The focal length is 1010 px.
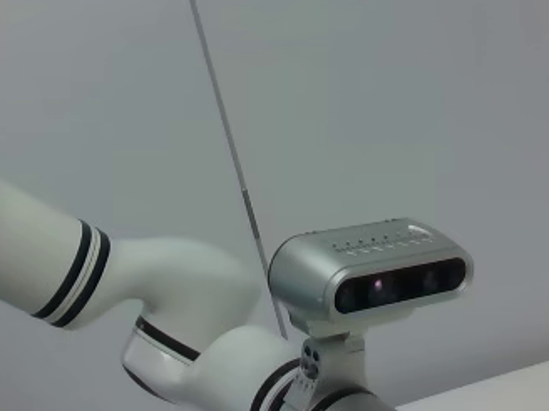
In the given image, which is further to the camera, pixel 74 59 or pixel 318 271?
pixel 74 59

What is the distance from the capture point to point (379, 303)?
46.2 cm

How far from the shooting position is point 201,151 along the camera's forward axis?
838 millimetres

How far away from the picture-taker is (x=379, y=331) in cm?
88.5

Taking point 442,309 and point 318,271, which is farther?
point 442,309

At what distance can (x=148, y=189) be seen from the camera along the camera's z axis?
2.738 ft

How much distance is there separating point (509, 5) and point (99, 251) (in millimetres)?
486

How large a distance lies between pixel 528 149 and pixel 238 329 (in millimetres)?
424

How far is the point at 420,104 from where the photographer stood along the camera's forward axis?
2.843 ft

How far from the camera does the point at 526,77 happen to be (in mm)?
880

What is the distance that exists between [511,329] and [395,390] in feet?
0.375

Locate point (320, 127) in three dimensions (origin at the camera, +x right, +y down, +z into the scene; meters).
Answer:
(0.039, -0.066, 0.854)

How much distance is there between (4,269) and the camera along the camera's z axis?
0.509 metres

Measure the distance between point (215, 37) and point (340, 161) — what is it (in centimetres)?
14.9

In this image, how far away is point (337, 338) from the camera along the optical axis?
478mm

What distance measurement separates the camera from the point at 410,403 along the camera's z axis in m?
0.881

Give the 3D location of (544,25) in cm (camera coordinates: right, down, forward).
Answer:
(23.2, -15.5, 87.8)

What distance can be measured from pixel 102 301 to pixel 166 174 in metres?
0.304

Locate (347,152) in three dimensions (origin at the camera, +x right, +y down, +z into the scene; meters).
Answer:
(0.062, -0.045, 0.860)

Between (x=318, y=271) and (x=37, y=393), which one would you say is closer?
(x=318, y=271)

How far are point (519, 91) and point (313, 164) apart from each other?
0.624ft
